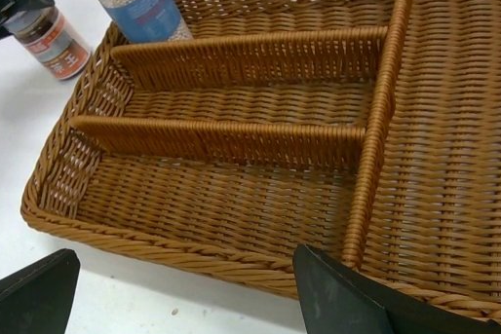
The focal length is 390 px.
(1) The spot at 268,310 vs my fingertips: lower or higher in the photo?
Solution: lower
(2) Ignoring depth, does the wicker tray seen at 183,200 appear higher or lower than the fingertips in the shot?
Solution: higher
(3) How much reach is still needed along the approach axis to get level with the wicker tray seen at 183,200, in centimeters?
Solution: ~13.2 cm
